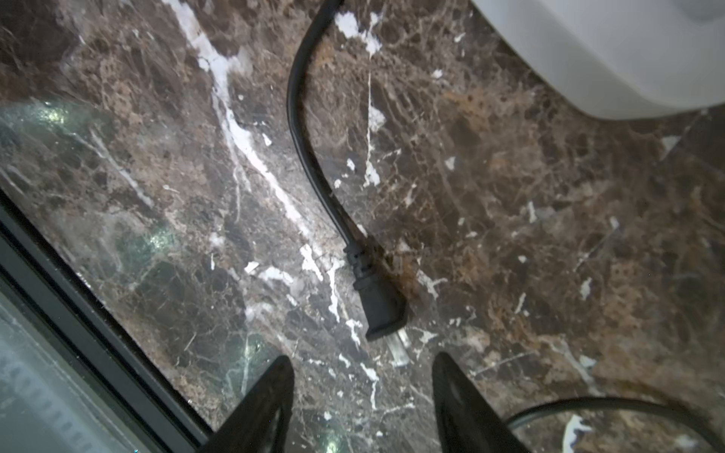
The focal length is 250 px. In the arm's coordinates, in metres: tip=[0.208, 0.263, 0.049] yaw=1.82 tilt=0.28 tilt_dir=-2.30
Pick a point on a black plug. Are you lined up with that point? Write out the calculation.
Black plug: pixel (381, 298)
Spot straight below the gripper: (367, 347)
Gap right in the picture ~ 0.005 m
Gap up in the picture ~ 0.018 m
Picture right, in the arm's axes = (cos(yaw), sin(yaw)) = (cos(1.82), sin(1.82)) = (-0.247, 0.969)
Picture up, in the arm's axes = (-sin(yaw), cos(yaw)) = (-0.969, -0.247)
Move = gap right * picture right + gap up * picture up = 0.005 * (-0.247, 0.969) + 0.018 * (-0.969, -0.247) = (-0.019, 0.000) m
New position = tip + move = (0.208, 0.263) + (-0.019, 0.000) = (0.189, 0.263) m
Length of the move = sqrt((-0.019)**2 + 0.000**2) = 0.019 m
Lined up (within 0.02 m)? 0.019 < 0.02, so yes
